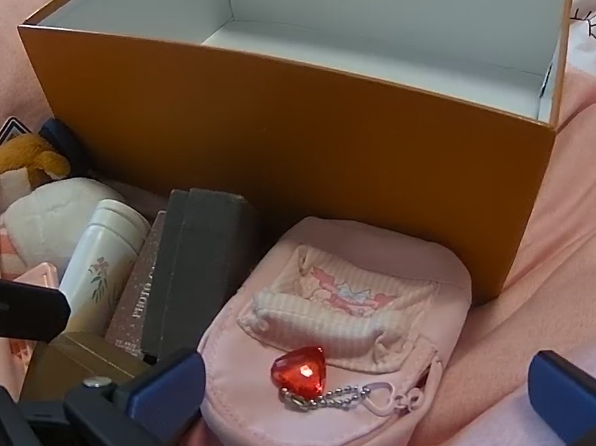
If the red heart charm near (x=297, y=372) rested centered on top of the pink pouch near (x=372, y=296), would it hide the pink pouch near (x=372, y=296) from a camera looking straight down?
no
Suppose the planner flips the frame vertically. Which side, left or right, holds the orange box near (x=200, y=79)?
left
